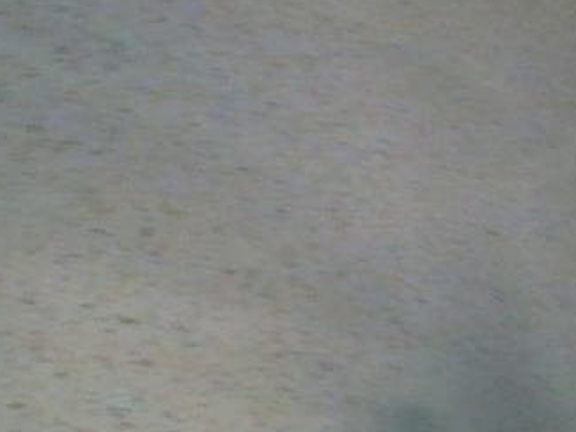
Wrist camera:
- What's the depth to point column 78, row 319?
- 265 mm
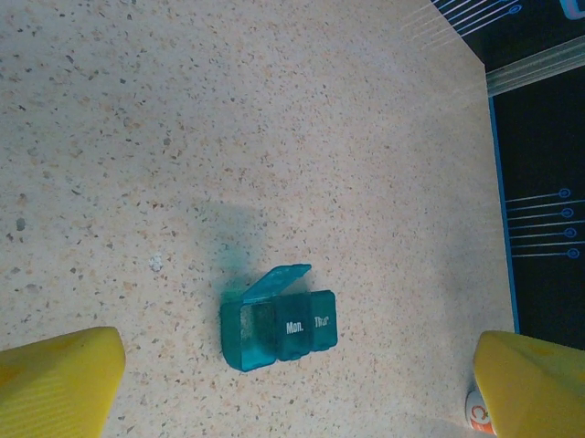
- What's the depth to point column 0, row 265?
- 148 mm
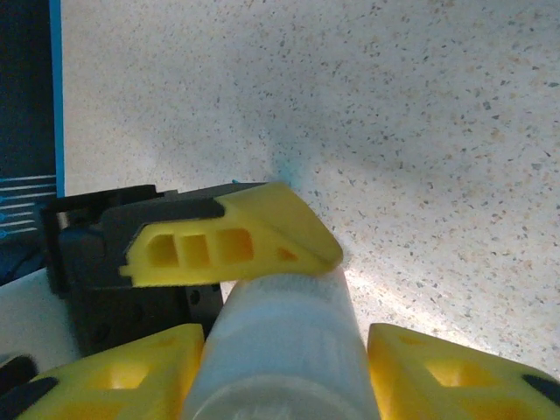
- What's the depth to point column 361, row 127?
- 231 mm
